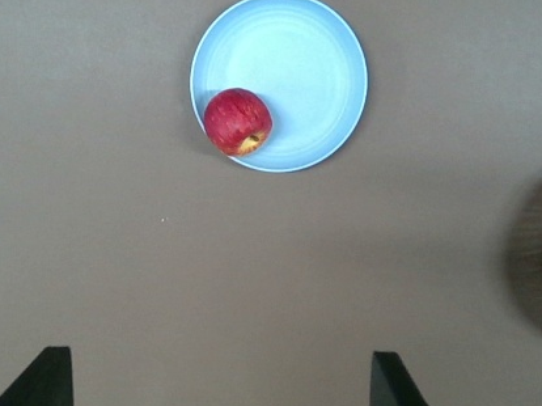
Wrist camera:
Query: Report fingertip-to-apple at (237, 122) range. A rough figure will do. Spell it out.
Result: Three hundred ninety-five millimetres.
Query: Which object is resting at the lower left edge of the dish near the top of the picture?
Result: It is a red apple.
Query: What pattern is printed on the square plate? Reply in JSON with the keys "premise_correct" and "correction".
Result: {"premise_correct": false, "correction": "The plate is round, not square, and it is plain light blue with no printed pattern."}
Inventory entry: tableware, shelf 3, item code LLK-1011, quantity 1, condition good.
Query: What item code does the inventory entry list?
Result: The item code listed is LLK-1011.
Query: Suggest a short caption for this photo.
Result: Fruit and a plate seen from above
